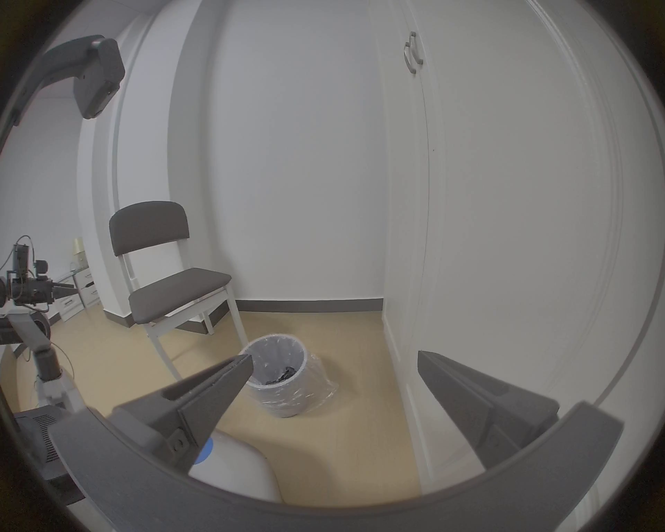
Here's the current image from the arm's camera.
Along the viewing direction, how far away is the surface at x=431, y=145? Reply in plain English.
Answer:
About 0.300 meters from the camera.
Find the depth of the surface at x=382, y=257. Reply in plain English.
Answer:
The camera is 1.023 meters from the surface at x=382, y=257.
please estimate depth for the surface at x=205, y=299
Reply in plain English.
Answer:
I'd estimate 0.554 meters.
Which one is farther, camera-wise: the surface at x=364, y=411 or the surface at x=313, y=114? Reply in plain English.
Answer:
The surface at x=313, y=114.
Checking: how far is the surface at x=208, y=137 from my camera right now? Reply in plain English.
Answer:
The depth is 0.806 meters.
